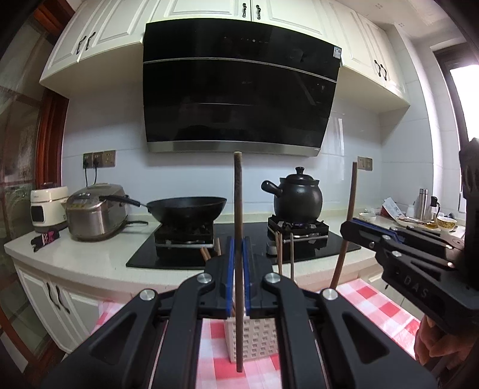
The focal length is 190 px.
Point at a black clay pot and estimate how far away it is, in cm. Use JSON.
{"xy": [298, 196], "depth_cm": 67.0}
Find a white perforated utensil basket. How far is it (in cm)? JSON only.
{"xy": [260, 343], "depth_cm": 24.9}
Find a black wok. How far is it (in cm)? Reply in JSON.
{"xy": [180, 212], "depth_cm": 56.4}
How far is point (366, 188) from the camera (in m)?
1.145
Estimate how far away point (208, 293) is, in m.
0.074
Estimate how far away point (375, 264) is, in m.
0.517
